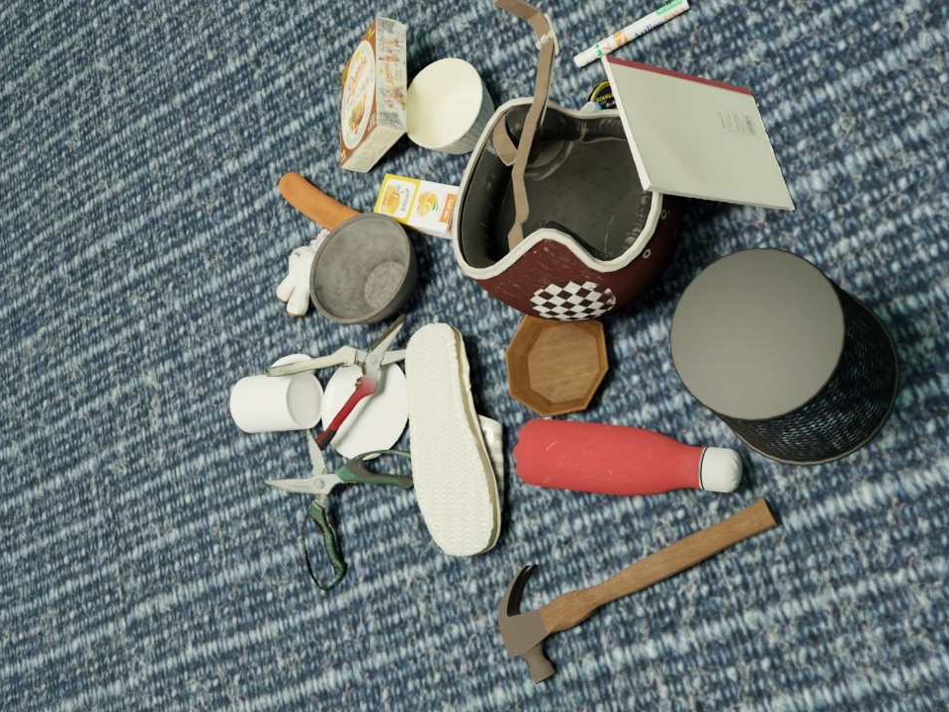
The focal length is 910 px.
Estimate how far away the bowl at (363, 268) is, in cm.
112.9
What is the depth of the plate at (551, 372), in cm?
102.5
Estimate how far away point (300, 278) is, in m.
1.185
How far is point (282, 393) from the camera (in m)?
1.135
